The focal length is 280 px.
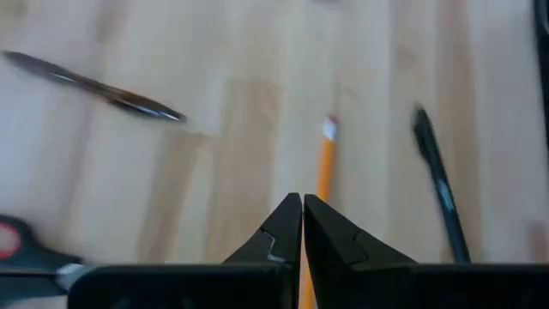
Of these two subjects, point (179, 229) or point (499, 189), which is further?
point (499, 189)

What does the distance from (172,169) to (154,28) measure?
0.384 ft

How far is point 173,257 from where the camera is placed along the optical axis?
19.2 cm

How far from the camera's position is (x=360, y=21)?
24.3 centimetres

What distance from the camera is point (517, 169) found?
0.230m

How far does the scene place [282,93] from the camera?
22.3 centimetres

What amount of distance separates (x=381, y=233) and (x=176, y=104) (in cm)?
18.5

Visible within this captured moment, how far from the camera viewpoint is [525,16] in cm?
26.1

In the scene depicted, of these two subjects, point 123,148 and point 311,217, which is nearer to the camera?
point 311,217

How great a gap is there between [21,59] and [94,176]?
107mm

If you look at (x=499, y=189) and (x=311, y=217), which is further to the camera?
(x=499, y=189)

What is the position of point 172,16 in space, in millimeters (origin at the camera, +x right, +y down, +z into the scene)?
(-86, -116, 227)

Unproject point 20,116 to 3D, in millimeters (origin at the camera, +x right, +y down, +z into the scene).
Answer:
(-187, -30, 201)

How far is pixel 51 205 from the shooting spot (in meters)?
0.191

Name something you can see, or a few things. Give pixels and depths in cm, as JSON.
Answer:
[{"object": "orange pencil", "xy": [323, 163], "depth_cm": 21.5}]

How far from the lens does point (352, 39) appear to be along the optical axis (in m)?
0.239

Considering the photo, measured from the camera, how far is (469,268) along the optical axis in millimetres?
35

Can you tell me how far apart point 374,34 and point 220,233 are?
0.686ft
